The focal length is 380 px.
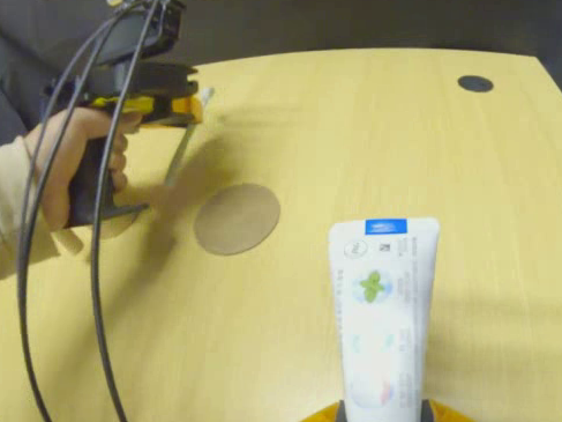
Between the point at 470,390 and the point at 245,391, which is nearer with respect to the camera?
the point at 470,390

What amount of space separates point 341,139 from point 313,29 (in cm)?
31.4

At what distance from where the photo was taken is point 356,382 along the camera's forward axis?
0.368 ft

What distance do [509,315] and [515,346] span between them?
3.1 centimetres

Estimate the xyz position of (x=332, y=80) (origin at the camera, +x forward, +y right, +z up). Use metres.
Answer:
(0.542, 0.068, 0.230)

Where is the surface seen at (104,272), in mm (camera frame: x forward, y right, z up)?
(391, -211, -71)

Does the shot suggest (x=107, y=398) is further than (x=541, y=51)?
No

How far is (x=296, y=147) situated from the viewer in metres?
0.445

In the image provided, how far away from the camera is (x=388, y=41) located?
57.0cm

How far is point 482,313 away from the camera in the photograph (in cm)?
25.5

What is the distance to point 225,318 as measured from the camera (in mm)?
314

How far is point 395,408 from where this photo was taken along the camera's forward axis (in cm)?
10.5

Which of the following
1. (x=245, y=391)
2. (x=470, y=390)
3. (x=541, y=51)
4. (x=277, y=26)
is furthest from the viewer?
(x=277, y=26)

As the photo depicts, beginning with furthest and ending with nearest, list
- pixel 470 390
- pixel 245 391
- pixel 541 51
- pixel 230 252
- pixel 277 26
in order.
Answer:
pixel 277 26
pixel 541 51
pixel 230 252
pixel 245 391
pixel 470 390

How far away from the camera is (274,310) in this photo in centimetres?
30.7

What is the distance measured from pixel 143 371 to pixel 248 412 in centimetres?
11.4

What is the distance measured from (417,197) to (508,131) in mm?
176

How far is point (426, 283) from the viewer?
0.113 m

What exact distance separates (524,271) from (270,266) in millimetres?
231

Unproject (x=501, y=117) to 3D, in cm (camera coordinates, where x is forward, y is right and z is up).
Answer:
(40.8, 27.6, 14.8)

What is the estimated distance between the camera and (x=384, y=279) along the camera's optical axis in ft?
0.382

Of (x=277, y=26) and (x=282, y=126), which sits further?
(x=277, y=26)

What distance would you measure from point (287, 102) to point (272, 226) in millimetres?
249
